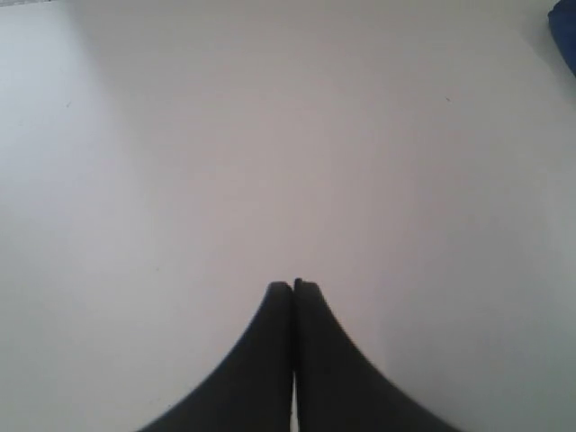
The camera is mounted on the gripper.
is the spot at pixel x=166, y=364 behind the spot at pixel x=172, y=33 depth-wise
No
Please tell me the depth of the spot at pixel x=400, y=241 as seen from the camera.
28.5 centimetres
Checking: how far is the spot at pixel x=217, y=43 from my camera right now?
49.4 centimetres
Quick one: depth of the spot at pixel x=322, y=401?
6.6 centimetres
Check whether the distance from the camera to the spot at pixel x=180, y=364 is below 10 centimetres.
No
